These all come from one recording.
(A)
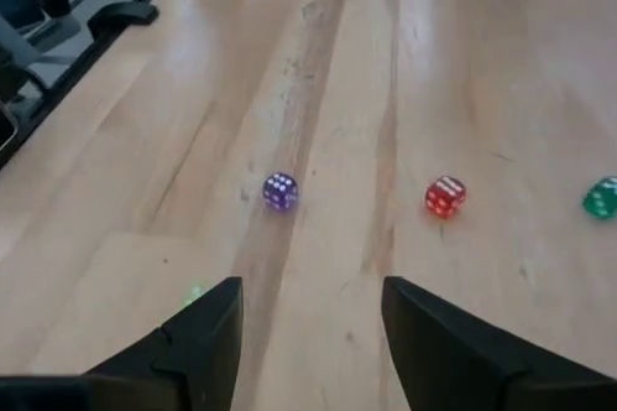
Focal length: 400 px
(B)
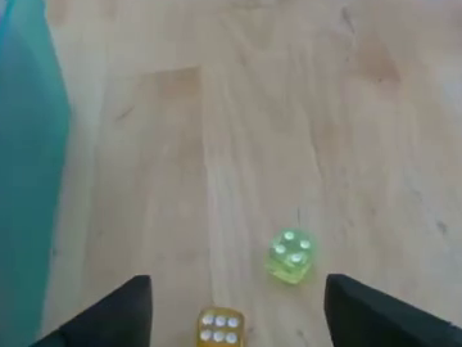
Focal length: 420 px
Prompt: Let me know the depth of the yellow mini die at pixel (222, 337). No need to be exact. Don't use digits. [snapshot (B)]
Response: twelve centimetres

